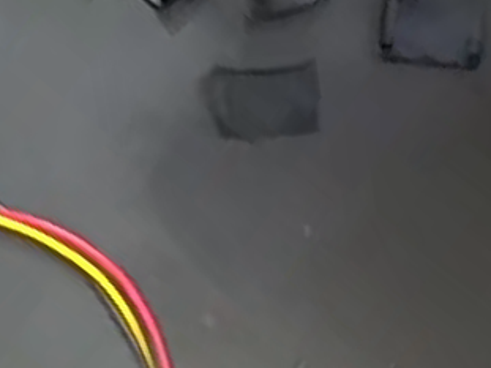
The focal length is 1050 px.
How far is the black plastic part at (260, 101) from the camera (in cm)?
37.0
